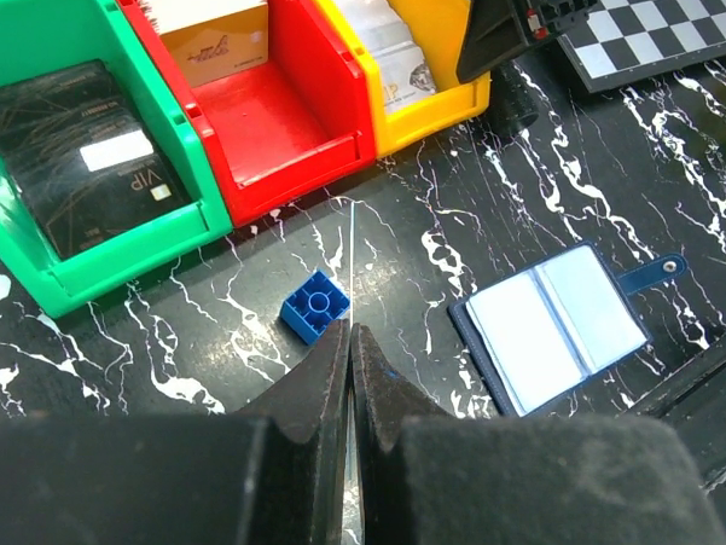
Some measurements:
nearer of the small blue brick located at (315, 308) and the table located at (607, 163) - the small blue brick
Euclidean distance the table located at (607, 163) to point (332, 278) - 11.9 in
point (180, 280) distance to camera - 12.8 in
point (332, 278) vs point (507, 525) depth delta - 12.8 in
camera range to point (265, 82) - 15.2 in
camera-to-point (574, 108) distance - 18.7 in
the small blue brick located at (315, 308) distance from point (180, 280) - 3.8 in
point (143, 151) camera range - 12.8 in
